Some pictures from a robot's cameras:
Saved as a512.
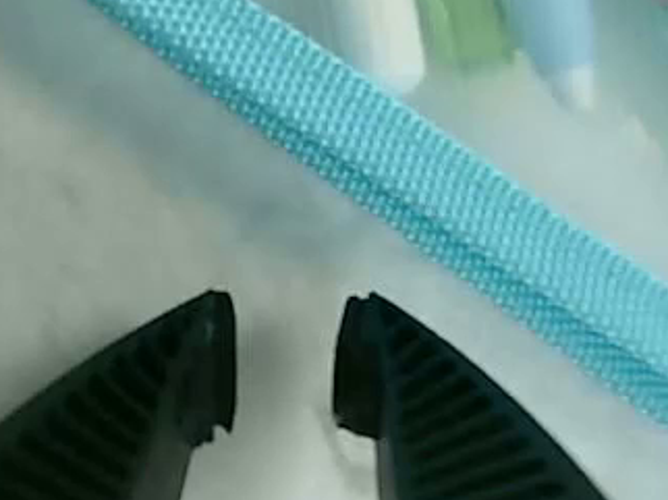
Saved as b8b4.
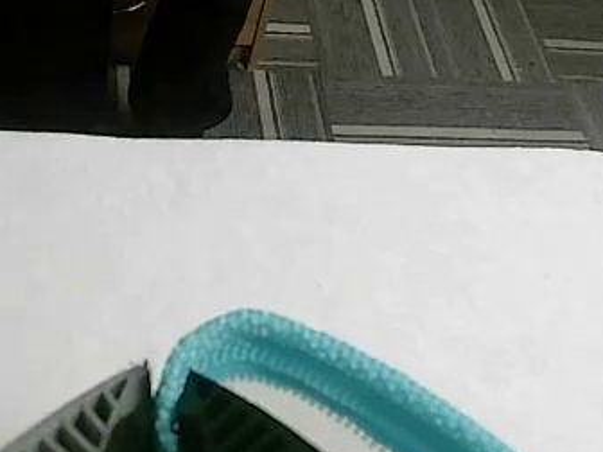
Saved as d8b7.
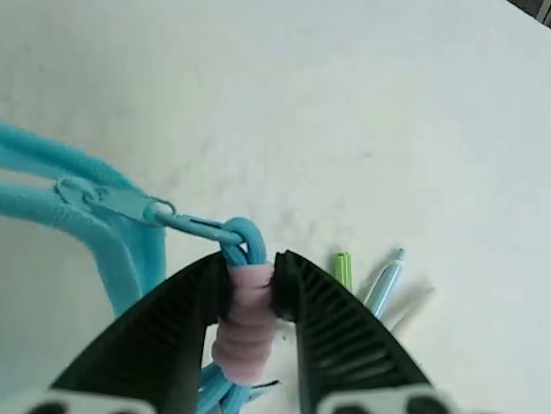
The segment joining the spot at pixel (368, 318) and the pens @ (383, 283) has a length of 23 centimeters.
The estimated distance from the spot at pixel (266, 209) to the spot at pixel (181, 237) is 6 centimeters.
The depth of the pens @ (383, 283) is 32 centimeters.
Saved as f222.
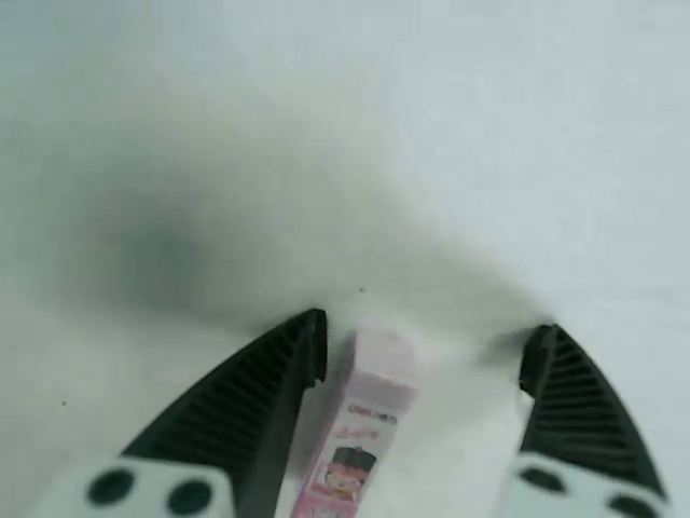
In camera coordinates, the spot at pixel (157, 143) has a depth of 11 centimeters.
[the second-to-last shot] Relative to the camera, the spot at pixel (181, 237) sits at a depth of 30 centimeters.
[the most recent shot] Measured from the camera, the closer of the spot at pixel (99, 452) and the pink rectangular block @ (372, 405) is the pink rectangular block @ (372, 405).
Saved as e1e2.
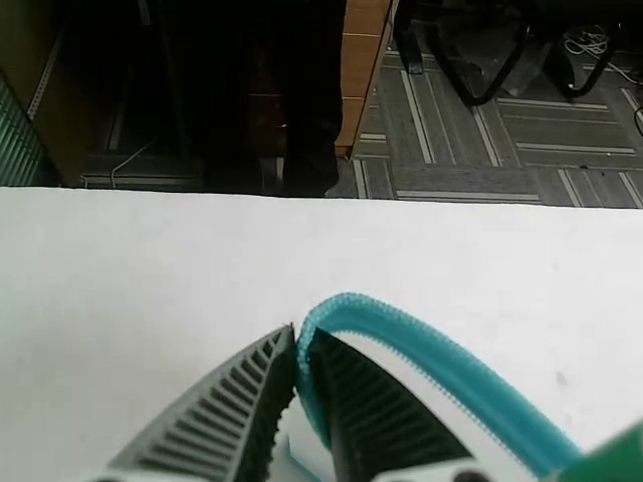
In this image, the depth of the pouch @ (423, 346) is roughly 13 centimeters.
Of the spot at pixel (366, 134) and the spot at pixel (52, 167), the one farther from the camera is the spot at pixel (366, 134).
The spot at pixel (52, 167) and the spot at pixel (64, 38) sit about 32 centimeters from each other.
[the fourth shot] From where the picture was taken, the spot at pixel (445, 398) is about 14 centimeters away.
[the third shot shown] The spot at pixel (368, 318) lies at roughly 11 centimeters from the camera.
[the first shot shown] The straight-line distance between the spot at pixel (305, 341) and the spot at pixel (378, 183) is 3 centimeters.
